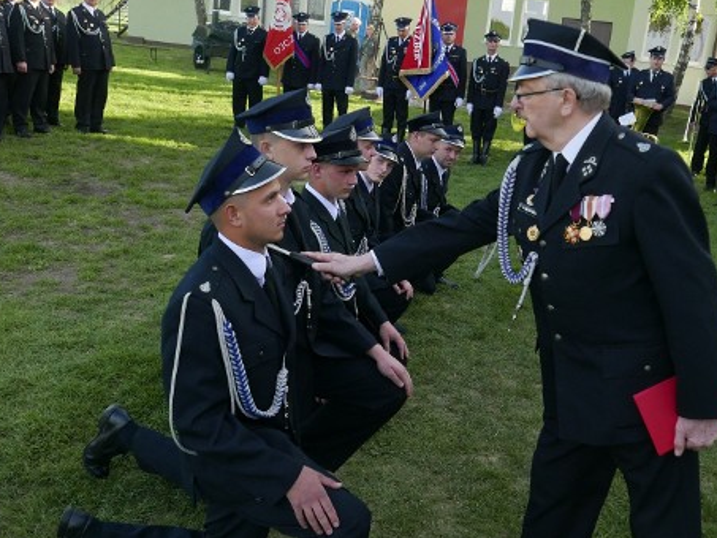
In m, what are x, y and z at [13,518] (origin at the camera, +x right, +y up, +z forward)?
(-1.58, -1.15, 3.71)

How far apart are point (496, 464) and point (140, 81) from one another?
17.5 metres

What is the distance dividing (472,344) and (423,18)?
893cm

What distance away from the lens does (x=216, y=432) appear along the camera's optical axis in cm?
274

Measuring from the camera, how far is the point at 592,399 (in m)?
2.63

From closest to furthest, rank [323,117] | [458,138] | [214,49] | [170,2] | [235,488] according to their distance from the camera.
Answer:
[235,488] → [458,138] → [323,117] → [214,49] → [170,2]

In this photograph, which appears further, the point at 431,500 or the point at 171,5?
the point at 171,5

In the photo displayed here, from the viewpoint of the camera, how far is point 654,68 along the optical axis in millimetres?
14794

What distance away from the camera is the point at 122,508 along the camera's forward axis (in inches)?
151

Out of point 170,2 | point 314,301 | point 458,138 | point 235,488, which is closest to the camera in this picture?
point 235,488

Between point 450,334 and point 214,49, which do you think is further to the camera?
point 214,49

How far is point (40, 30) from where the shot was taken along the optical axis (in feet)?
39.0

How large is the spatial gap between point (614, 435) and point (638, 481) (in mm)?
208

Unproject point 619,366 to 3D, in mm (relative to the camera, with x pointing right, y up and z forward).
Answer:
(865, -322, 2563)

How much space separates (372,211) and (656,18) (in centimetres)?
1828

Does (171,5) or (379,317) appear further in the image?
(171,5)

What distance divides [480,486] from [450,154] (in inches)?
145

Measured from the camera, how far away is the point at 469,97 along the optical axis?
14460mm

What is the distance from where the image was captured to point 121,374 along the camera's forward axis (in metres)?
5.02

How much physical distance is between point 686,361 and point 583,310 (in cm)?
36

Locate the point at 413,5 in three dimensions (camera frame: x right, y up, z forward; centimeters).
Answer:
(196, 924, 2774)

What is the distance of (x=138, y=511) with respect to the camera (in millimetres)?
3820

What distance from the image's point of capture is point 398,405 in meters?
3.87
